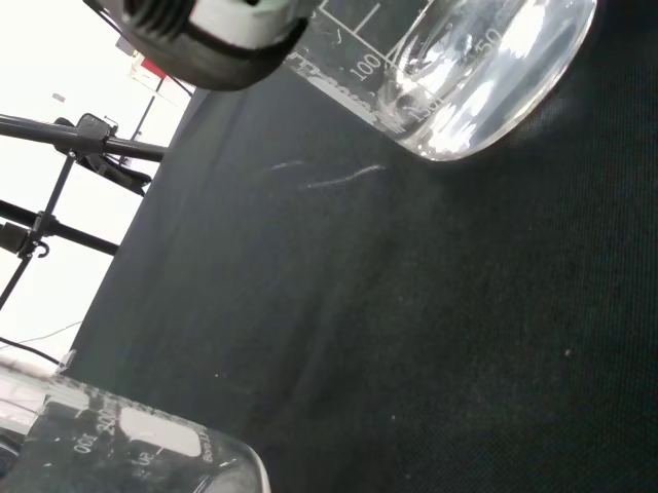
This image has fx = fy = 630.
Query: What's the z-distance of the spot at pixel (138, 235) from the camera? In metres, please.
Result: About 0.589 metres.
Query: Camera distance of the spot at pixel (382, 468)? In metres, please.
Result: About 0.132 metres.
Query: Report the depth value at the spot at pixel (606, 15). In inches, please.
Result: About 5.6 inches.
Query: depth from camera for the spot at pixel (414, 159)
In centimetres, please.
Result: About 18.8 centimetres.
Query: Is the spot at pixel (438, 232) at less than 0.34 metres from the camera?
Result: Yes.
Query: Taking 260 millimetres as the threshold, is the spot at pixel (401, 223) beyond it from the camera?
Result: No.
